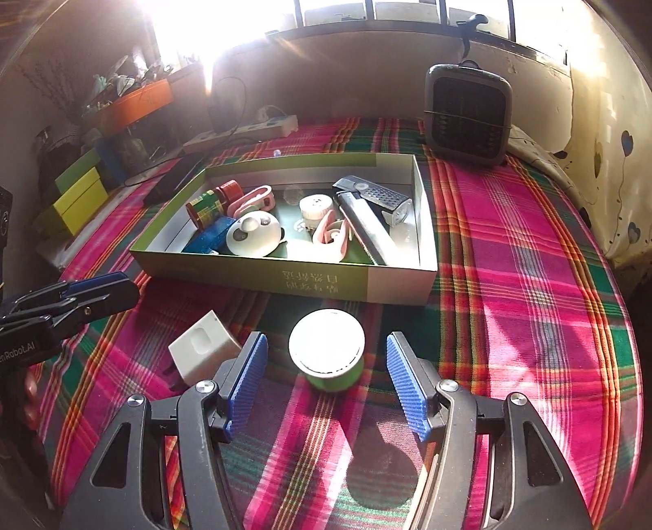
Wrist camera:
In terms of width, is the white lid smaller than 1.4 centimeters?
(1) No (2) Yes
(1) No
To move the white lid at (327, 354) onto the spot where the open green box at (355, 281) is, which way and how far in camera left/right, up/down and forward/back?
(1) 1.6 centimeters right, then 3.0 centimeters down, then 3.6 centimeters forward (2) 1.6 centimeters right, then 3.0 centimeters up, then 3.6 centimeters forward
(2) 1.6 centimeters right, then 3.0 centimeters up, then 3.6 centimeters forward
